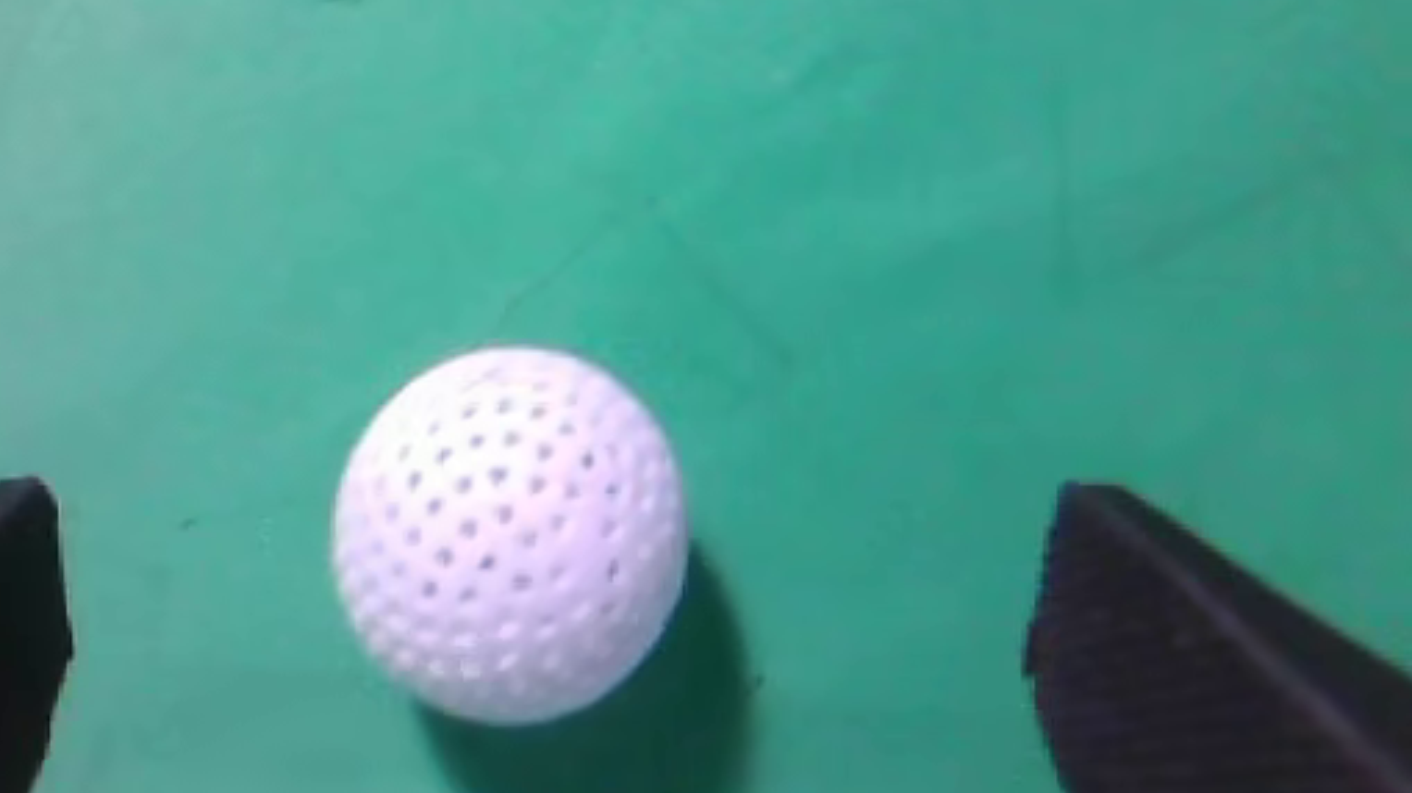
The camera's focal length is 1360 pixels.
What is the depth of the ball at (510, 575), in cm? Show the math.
True size ≈ 4.0 cm
Endpoints: (510, 347), (510, 722)
Apparent size = 722 - 347 = 375 px
Depth = focal length * true size / apparent size = 1360 * 4.0 / 375 = 14.5 cm
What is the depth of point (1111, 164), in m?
0.187
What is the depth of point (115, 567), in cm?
17.6
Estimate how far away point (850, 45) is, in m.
0.191
